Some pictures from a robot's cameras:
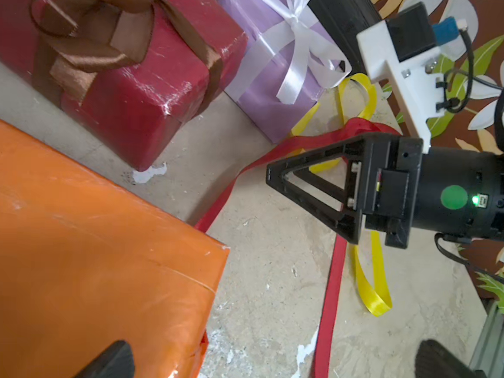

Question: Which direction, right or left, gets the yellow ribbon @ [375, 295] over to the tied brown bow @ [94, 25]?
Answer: left

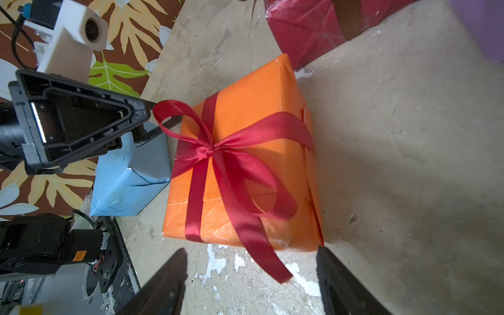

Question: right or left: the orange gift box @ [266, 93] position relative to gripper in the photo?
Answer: right

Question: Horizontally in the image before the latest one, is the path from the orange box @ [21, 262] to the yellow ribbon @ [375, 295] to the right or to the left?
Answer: right

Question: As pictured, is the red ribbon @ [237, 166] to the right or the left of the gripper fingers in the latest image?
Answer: left

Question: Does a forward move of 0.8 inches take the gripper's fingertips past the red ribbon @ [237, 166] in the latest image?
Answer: no

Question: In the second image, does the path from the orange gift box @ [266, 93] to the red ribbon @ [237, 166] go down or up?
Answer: down

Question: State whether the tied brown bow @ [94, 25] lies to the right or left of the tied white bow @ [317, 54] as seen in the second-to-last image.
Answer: left

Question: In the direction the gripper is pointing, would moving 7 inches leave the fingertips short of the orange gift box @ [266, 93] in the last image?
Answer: no

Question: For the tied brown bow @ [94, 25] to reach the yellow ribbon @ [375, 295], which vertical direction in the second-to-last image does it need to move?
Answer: down

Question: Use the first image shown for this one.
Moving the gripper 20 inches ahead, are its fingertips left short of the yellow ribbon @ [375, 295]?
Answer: no

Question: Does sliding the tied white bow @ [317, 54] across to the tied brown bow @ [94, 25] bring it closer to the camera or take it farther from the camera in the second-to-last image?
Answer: closer

